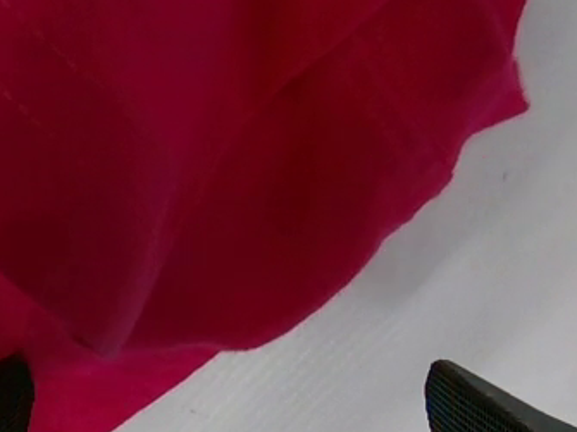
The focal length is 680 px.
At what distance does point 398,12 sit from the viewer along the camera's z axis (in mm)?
120

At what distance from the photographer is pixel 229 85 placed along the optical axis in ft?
0.393

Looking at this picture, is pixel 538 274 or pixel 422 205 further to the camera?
pixel 538 274

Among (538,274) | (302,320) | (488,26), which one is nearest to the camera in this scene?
(488,26)

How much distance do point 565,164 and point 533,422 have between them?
69mm

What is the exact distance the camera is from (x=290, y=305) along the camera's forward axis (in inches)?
5.57

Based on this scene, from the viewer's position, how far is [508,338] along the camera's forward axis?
178 millimetres

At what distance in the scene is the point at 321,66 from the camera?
122mm

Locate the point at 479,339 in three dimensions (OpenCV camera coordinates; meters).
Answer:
(0.049, 0.032, 0.176)

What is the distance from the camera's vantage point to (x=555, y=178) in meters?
0.156

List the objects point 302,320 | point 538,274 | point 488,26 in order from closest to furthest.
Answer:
point 488,26
point 302,320
point 538,274

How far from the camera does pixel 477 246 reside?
161 millimetres

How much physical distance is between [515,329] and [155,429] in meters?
0.097

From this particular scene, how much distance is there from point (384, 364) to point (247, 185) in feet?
0.228

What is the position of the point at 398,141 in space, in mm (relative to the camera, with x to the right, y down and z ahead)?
(20, -14, 131)

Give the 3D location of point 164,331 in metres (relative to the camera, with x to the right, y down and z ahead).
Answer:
(-0.026, 0.024, 0.139)

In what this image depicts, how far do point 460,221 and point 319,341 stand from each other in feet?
0.143

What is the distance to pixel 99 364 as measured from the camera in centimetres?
14.6

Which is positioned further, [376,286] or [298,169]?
[376,286]

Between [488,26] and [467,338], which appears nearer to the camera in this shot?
[488,26]

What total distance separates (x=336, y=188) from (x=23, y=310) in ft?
0.227

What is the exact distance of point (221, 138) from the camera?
124mm

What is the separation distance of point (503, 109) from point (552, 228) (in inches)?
1.49
